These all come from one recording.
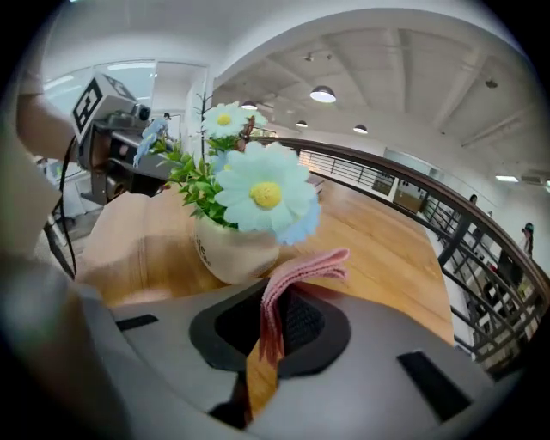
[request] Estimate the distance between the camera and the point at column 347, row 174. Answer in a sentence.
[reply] Looking through the camera, the point at column 347, row 174 is about 5.065 m away.
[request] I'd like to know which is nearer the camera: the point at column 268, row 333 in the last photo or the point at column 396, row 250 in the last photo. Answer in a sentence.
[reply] Measured from the camera, the closer of the point at column 268, row 333 in the last photo and the point at column 396, row 250 in the last photo is the point at column 268, row 333 in the last photo.
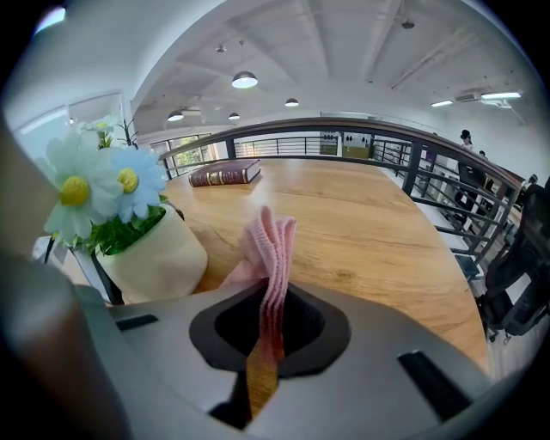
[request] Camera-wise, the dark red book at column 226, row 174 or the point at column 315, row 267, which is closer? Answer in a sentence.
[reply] Of the dark red book at column 226, row 174 and the point at column 315, row 267, the camera is closer to the point at column 315, row 267.
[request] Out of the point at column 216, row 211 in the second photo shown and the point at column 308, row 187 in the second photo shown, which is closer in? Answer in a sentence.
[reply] Between the point at column 216, row 211 in the second photo shown and the point at column 308, row 187 in the second photo shown, the one that comes first in depth is the point at column 216, row 211 in the second photo shown.
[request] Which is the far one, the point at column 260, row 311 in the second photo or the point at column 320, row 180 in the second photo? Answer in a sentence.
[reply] Measured from the camera, the farther of the point at column 260, row 311 in the second photo and the point at column 320, row 180 in the second photo is the point at column 320, row 180 in the second photo.
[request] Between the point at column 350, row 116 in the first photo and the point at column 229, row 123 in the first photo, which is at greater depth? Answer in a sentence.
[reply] Measured from the camera, the farther of the point at column 350, row 116 in the first photo and the point at column 229, row 123 in the first photo is the point at column 350, row 116 in the first photo.
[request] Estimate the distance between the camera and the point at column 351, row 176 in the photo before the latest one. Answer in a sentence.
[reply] From the lens, the point at column 351, row 176 in the photo before the latest one is about 4.966 m away.
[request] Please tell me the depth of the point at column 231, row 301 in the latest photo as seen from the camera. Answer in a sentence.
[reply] The distance from the camera to the point at column 231, row 301 in the latest photo is 0.068 m.
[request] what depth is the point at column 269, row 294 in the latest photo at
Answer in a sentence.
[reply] The distance from the camera to the point at column 269, row 294 in the latest photo is 0.088 m.
